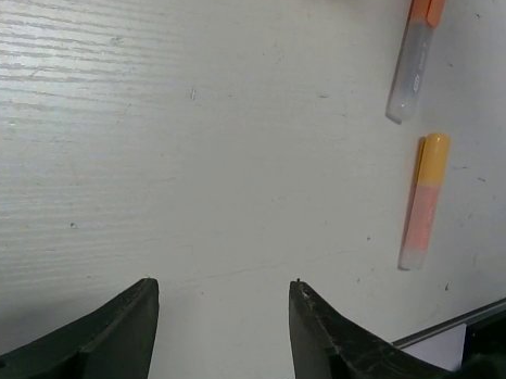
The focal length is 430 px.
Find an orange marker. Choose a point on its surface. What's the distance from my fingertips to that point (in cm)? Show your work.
Where the fingertips would meet: at (221, 290), depth ~ 14.9 cm
Orange marker: at (437, 144), depth ~ 35.6 cm
Forward = object depth - fingertip depth = 35.6 - 14.9 = 20.7 cm
Right of the fingertips ~ 17.3 cm
Down from the fingertips ~ -9.8 cm
Distance = sqrt(forward**2 + right**2 + down**2) = sqrt(20.7**2 + 17.3**2 + (-9.8)**2) = 28.7 cm
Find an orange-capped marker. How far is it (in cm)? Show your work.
Pixel: (403, 102)
Opposite edges: (402, 44), (428, 51)
Size in pixels = sqrt((428 - 402)**2 + (51 - 44)**2) = 27 px
True size ~ 2.1 cm
Distance from the camera = focal length * true size / size in pixels = 430 * 2.1 / 27 = 33.4 cm
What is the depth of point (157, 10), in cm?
22.4
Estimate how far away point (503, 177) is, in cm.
46.0
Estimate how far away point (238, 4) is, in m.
0.25
